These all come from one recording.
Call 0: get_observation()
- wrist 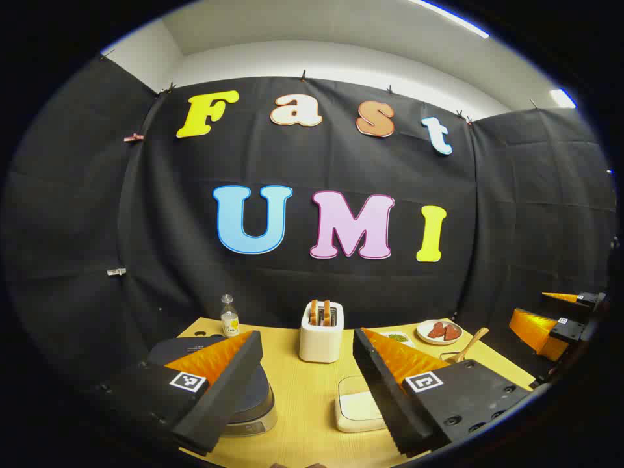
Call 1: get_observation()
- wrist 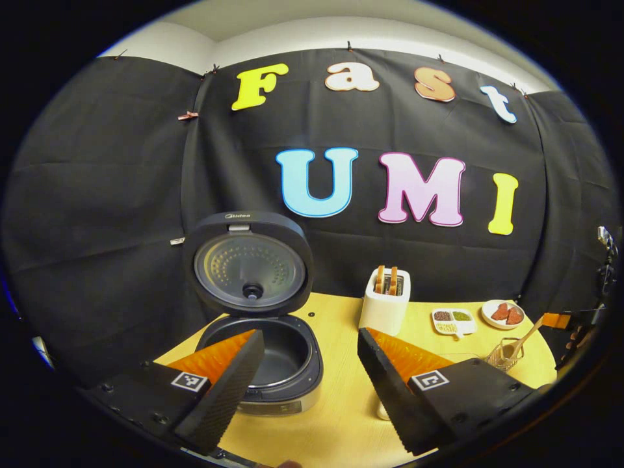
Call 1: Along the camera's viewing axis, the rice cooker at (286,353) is 39.2 cm out.
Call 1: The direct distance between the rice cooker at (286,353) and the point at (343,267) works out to 49.2 cm.
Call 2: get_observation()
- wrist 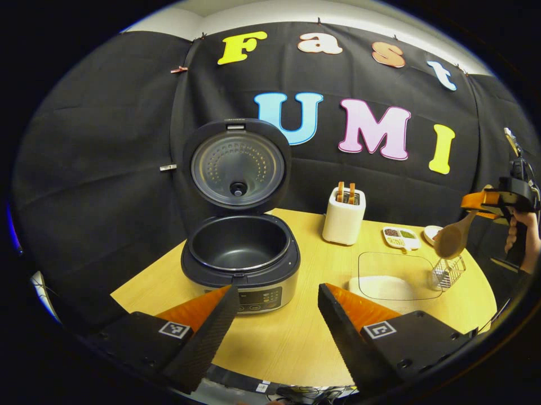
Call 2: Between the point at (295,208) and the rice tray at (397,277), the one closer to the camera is the rice tray at (397,277).
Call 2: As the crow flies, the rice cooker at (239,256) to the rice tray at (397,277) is 45.9 cm.
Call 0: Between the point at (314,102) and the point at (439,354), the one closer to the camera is the point at (439,354).
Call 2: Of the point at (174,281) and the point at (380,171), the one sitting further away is the point at (380,171).
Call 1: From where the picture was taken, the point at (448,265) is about 69.4 cm away.
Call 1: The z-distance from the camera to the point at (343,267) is 82.2 cm.
